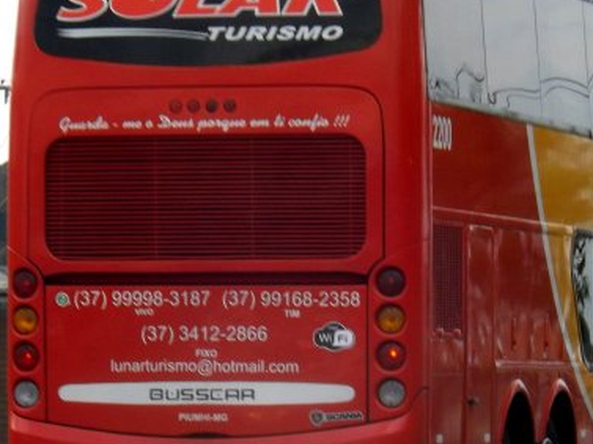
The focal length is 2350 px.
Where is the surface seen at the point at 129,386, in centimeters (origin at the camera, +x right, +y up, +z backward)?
(-104, -103, -1470)

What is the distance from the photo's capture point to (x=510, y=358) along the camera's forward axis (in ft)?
53.9

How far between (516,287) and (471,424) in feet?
4.65

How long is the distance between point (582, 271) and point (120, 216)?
4.68 meters

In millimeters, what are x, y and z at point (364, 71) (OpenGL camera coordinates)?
(420, 933, -14618)

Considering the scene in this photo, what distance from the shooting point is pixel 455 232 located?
15.3 meters

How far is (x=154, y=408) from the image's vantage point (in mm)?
14631

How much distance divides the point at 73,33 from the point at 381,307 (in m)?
2.65

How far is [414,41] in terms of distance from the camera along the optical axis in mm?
14657

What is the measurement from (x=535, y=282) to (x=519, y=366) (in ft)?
2.28

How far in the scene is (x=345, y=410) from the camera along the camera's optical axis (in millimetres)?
14444

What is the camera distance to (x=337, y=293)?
14534mm

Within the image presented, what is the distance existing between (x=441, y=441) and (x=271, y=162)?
207 cm

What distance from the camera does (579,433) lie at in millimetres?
17872

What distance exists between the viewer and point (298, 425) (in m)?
14.4

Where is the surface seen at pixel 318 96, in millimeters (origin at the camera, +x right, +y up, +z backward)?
(137, 777, -14632)

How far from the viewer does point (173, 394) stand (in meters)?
14.6

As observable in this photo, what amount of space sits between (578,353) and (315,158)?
418 centimetres
